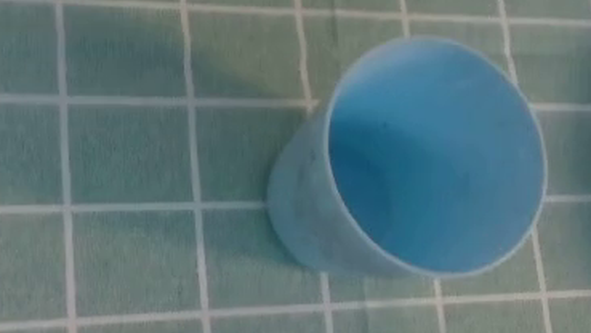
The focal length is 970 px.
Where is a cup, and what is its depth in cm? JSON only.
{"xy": [412, 175], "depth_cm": 40.3}
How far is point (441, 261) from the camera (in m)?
0.36
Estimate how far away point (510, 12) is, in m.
0.47
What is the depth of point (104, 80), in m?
0.40
